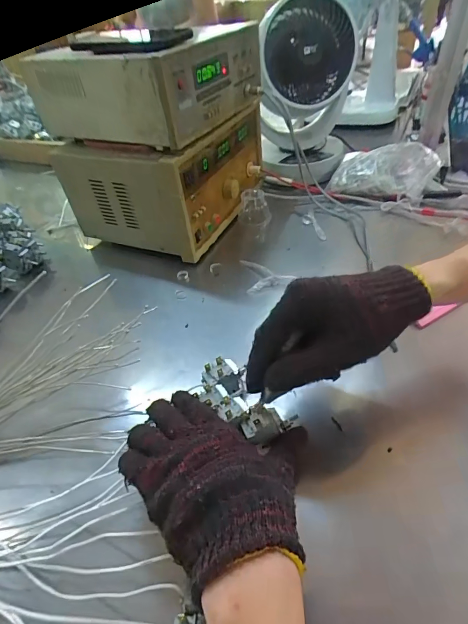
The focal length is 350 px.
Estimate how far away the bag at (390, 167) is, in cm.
70.9
